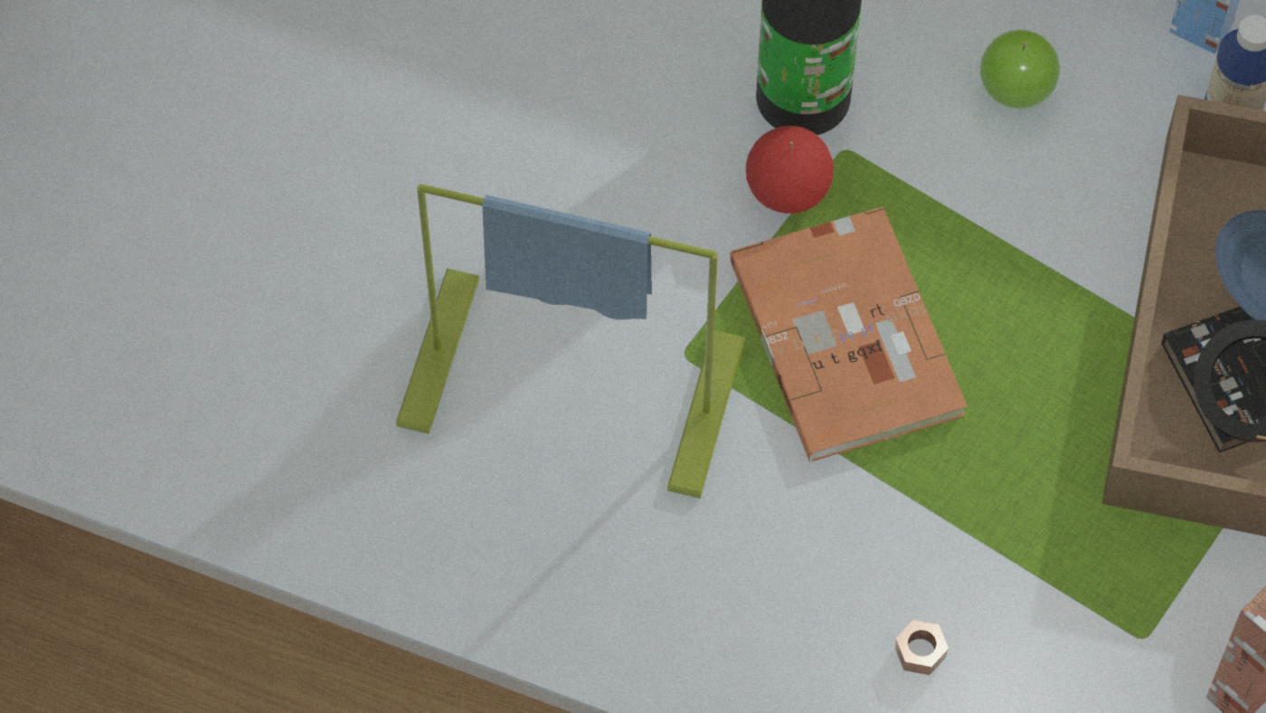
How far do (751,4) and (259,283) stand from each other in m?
0.54

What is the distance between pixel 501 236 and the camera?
109.58 inches

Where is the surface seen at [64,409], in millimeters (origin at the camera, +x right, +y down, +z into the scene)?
(-500, 47, 2991)

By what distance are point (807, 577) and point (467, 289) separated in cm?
40.5

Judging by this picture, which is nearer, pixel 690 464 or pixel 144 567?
pixel 690 464

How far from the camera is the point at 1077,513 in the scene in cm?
294.5

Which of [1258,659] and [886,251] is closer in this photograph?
[1258,659]

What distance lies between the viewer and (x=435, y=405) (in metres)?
2.98

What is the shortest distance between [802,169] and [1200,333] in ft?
1.25

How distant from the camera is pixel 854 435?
2.96m

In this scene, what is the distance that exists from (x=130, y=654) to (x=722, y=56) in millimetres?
1010

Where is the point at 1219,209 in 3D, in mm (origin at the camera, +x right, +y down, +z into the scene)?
(532, -133, 3083)

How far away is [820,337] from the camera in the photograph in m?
3.00

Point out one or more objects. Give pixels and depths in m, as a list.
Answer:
- bottle (1241, 66): 3.044 m

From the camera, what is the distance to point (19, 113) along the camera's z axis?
3.13 metres

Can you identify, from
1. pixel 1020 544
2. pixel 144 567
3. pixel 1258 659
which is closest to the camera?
pixel 1258 659

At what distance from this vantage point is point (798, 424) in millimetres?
2969

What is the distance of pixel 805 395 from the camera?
9.767ft
